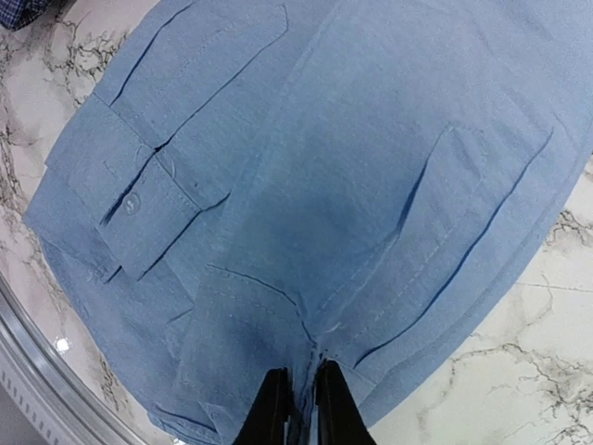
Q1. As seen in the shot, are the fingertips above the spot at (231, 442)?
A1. Yes.

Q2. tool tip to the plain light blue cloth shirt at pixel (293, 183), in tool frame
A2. I can touch the plain light blue cloth shirt with my fingertips by moving 0.0 in to the right, 1.5 in up and 3.1 in forward.

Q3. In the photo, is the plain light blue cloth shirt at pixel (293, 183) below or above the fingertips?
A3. The plain light blue cloth shirt at pixel (293, 183) appears above the fingertips in the photo.

